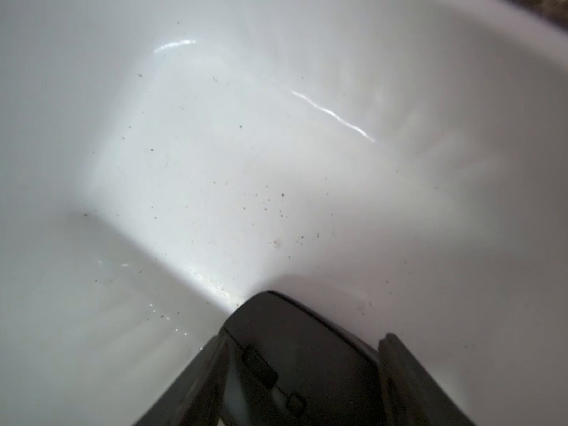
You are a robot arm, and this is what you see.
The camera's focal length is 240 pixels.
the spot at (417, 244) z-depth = 109 mm.
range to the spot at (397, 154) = 108 mm.
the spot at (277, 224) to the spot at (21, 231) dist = 129 mm.
